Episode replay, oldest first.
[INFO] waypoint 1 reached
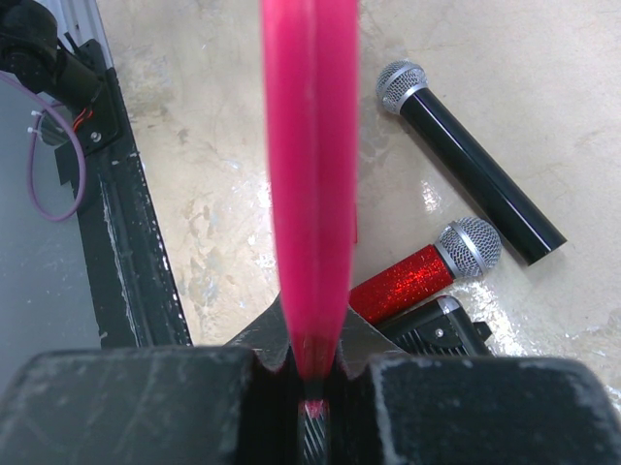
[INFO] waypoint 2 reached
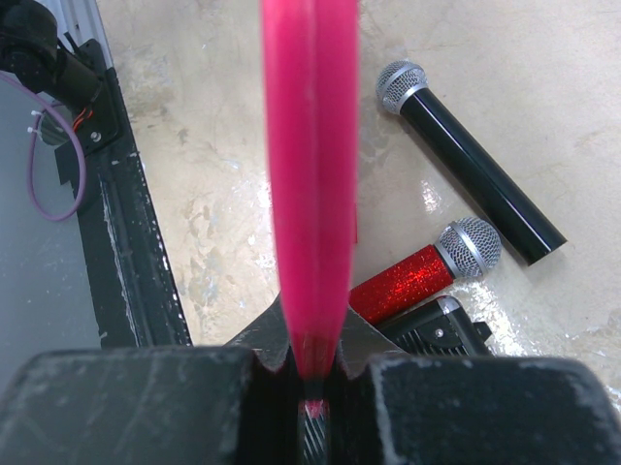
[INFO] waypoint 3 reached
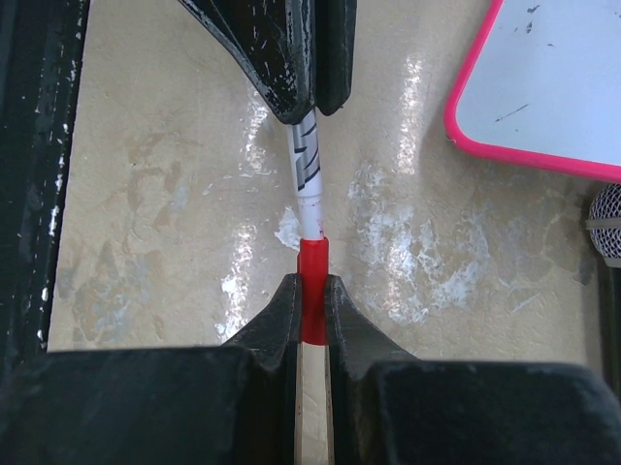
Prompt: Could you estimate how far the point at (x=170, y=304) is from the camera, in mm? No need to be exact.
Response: 224

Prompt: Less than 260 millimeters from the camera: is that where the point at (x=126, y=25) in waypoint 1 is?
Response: No.

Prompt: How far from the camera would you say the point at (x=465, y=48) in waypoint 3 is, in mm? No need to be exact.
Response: 223

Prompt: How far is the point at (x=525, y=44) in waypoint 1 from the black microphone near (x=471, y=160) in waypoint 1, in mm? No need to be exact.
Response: 150

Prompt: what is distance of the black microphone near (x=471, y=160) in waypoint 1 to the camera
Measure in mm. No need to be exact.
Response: 333

